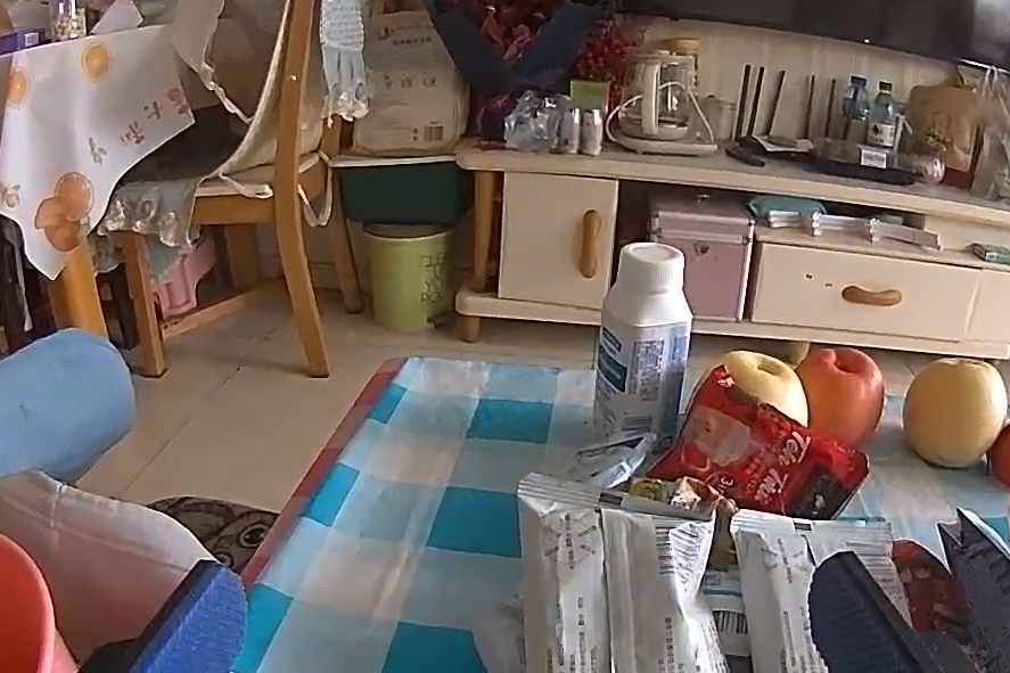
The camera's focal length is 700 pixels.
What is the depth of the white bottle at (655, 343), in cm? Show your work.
Real size ≈ 5.8 cm
Opposite edges: (597, 337), (689, 347)
Size in the image = √((689 - 597)² + (347 - 337)²) = 93 px
Distance from the camera = focal length × real size / size in the image = 700 × 5.8 / 93 = 43.7 cm
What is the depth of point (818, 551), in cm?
30.3
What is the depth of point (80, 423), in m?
0.570
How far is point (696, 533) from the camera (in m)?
0.294
